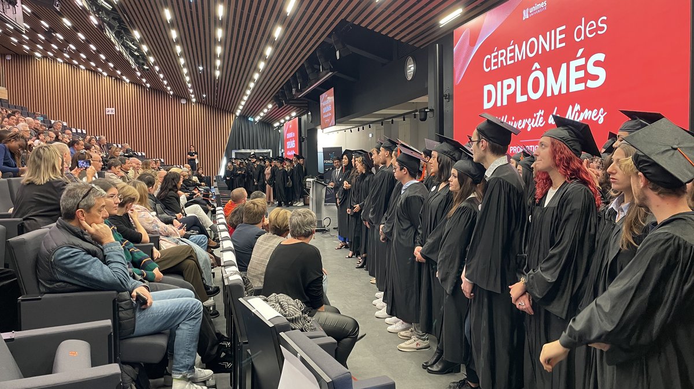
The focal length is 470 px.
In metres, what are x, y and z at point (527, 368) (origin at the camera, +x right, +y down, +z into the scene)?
(0.94, 0.91, 2.45)

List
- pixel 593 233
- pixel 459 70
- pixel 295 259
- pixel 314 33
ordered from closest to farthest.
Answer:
pixel 593 233, pixel 295 259, pixel 459 70, pixel 314 33

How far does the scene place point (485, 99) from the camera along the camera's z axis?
5.92 metres

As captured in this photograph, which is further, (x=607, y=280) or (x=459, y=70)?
(x=459, y=70)

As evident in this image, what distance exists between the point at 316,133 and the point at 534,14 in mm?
13965

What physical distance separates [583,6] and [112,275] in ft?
14.6

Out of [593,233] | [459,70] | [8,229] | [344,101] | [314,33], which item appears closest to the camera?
[593,233]

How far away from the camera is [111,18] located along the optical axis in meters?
10.1

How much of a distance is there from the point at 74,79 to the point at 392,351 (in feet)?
65.0

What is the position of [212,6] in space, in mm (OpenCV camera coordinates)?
(-2203, -3089, 7715)

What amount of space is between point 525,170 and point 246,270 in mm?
2328

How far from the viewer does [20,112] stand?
13328 millimetres

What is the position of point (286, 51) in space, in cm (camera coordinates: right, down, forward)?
(-131, -309, 1019)

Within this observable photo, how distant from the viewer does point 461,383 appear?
286 centimetres

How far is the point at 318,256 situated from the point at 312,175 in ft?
47.6

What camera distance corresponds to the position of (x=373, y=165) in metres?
6.59

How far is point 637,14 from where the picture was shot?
3816mm

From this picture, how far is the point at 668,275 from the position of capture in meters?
1.38

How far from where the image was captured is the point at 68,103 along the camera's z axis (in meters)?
18.8

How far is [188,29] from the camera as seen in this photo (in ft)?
30.2

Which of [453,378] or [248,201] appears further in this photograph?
[248,201]

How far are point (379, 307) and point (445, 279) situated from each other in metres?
1.61
